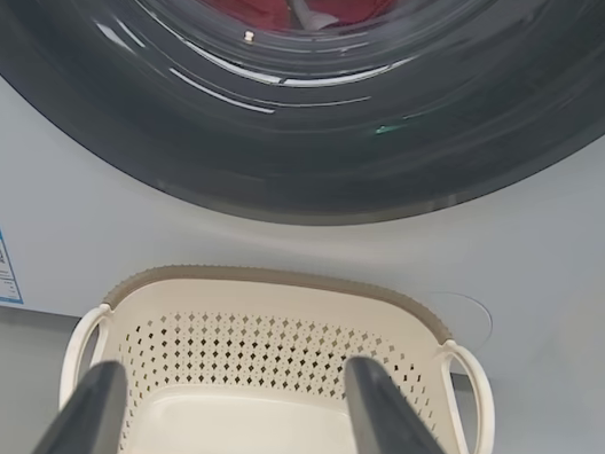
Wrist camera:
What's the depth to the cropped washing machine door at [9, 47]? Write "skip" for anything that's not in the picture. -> 330 mm
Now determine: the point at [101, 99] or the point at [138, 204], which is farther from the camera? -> the point at [138, 204]
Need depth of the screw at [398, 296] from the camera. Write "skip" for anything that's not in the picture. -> skip
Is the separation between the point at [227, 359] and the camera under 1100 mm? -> yes
